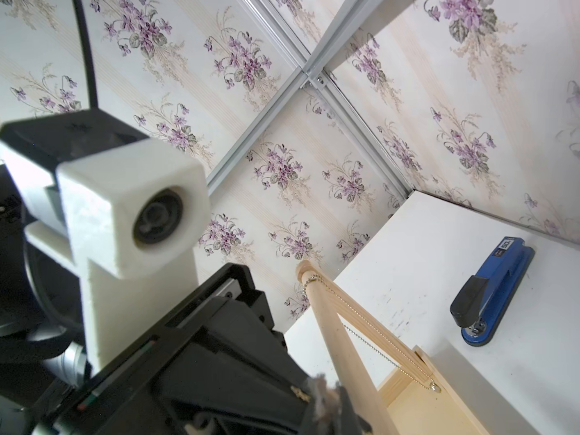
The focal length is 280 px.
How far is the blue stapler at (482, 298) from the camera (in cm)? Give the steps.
Real span ~ 15.0 cm
Edge pixels: (463, 337), (514, 237)
Span in the image = sqrt((514 - 463)**2 + (337 - 237)**2) = 112 px
Depth = focal length * real span / span in the image = 280 * 15.0 / 112 = 37.5 cm
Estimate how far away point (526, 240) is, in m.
0.416
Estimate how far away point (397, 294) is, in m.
0.547
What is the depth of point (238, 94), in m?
0.649
